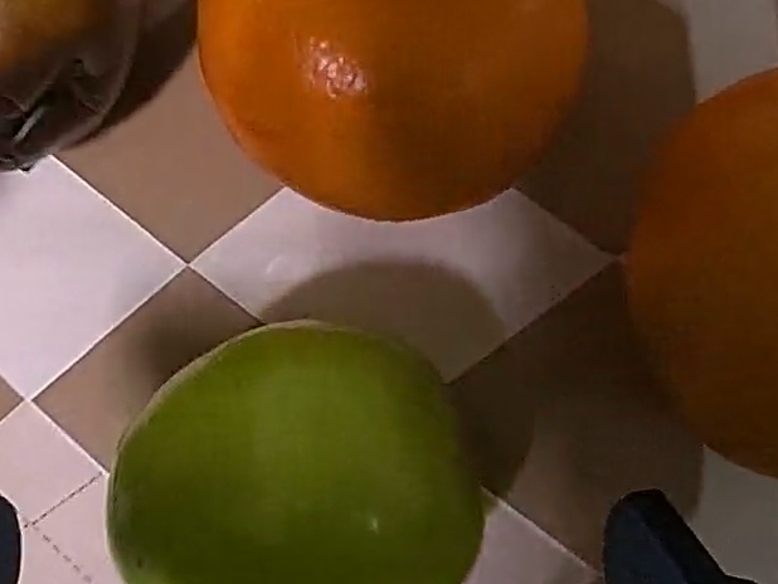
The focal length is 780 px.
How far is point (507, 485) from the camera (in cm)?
13.9
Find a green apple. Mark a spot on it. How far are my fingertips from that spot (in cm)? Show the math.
Where the fingertips would meet: pixel (316, 496), depth ≈ 12.9 cm
Green apple: pixel (297, 497), depth ≈ 10.1 cm
Ahead = object depth - fingertip depth = 10.1 - 12.9 = -2.8 cm
Right of the fingertips ≈ -0.3 cm
Down from the fingertips ≈ -0.8 cm
Distance = √(ahead² + right² + down²) = √((-2.8)² + (-0.3)² + (-0.8)²) = 2.9 cm
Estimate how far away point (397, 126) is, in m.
0.103
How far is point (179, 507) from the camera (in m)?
0.104
